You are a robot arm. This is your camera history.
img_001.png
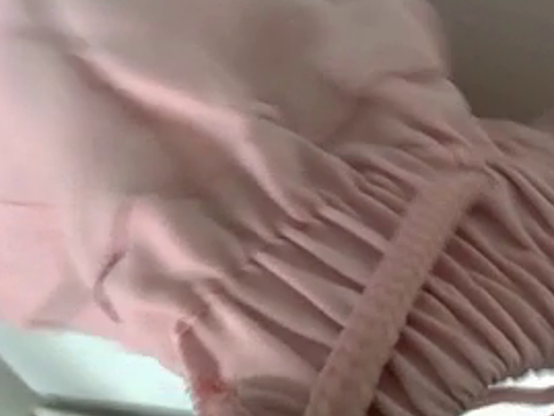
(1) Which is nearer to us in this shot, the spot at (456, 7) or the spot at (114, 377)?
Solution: In the depth comparison of the spot at (456, 7) and the spot at (114, 377), the closer one is the spot at (456, 7).
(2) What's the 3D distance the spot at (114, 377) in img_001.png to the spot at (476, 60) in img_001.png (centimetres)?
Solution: The spot at (114, 377) in img_001.png and the spot at (476, 60) in img_001.png sit about 58.8 cm from each other.
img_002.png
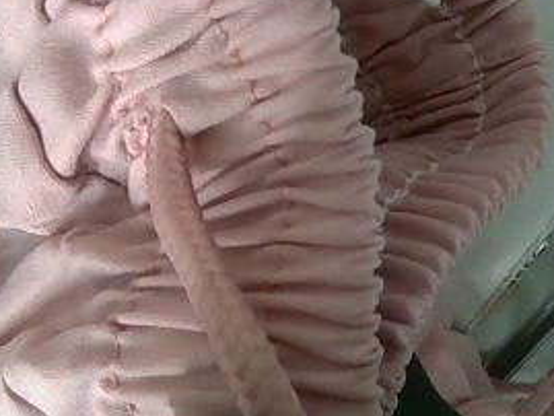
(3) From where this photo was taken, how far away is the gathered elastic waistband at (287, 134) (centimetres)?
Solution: By my estimate, the gathered elastic waistband at (287, 134) is 9.7 cm from the camera.
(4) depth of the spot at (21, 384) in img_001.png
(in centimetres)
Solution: The z-distance from the camera to the spot at (21, 384) in img_001.png is 103.9 cm.
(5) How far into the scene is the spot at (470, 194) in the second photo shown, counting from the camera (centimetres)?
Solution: The spot at (470, 194) in the second photo shown appears at a camera distance of 11.2 cm.
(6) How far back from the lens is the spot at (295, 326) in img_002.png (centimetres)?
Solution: The distance between the lens and the spot at (295, 326) in img_002.png is 9.1 cm.
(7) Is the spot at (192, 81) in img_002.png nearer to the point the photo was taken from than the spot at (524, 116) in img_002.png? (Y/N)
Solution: Y
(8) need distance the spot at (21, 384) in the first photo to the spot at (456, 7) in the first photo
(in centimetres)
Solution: The estimated distance from the spot at (456, 7) in the first photo to the spot at (21, 384) in the first photo is 91.0 cm.
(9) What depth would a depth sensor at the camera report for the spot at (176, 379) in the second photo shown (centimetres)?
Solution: The spot at (176, 379) in the second photo shown has a depth from the camera of 10.5 cm.
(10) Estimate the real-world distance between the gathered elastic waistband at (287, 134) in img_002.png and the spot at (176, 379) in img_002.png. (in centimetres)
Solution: Measured point to point, the gathered elastic waistband at (287, 134) in img_002.png and the spot at (176, 379) in img_002.png are 3.5 cm apart.
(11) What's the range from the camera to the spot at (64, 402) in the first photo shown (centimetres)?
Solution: The distance between the lens and the spot at (64, 402) in the first photo shown is 95.6 cm.
